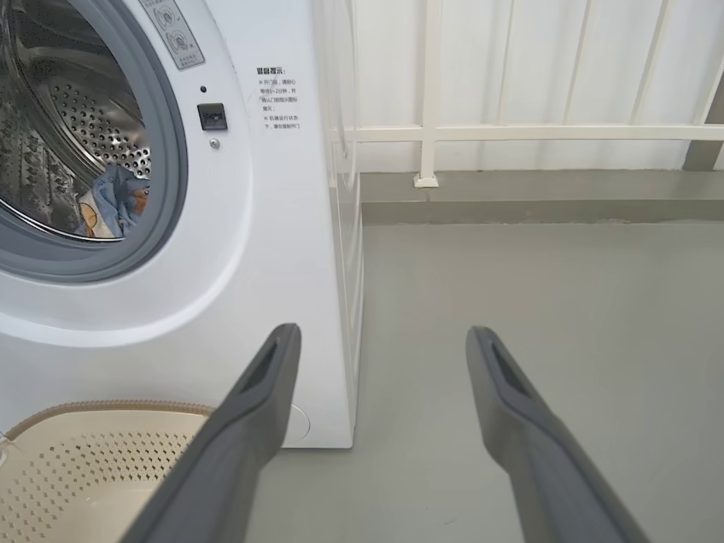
Give me the depth of the point at (716, 295). Answer in inches.
31.9 in
What's the depth of the point at (707, 96) in this frame, in inches?
41.6 in
which one is more distant the point at (484, 290) or the point at (24, 17)
the point at (484, 290)
the point at (654, 499) or the point at (453, 28) nearer to camera
the point at (654, 499)
